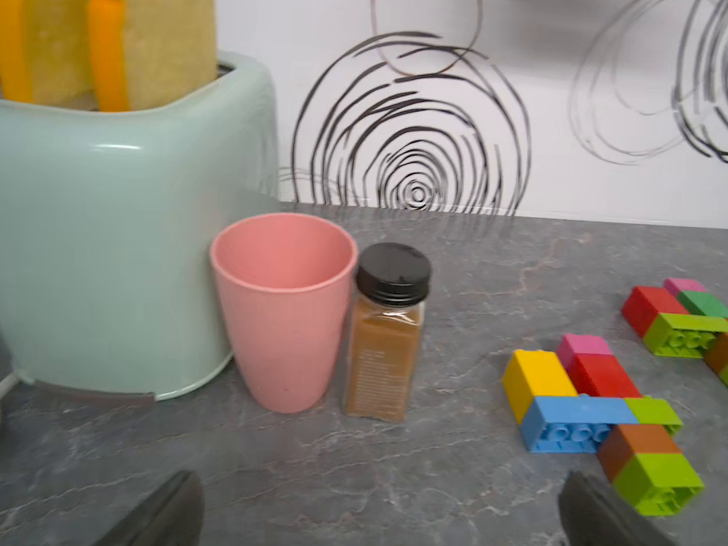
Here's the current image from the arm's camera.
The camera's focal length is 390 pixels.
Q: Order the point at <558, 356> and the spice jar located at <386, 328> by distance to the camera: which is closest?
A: The spice jar located at <386, 328> is nearer.
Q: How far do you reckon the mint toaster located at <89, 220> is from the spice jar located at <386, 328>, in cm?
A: roughly 14.8 cm
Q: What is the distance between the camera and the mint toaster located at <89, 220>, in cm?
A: Close to 18.0 cm.
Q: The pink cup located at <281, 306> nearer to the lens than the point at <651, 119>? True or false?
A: true
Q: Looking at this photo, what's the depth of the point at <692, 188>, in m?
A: The depth is 0.548 m.
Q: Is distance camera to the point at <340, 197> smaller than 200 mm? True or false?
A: false
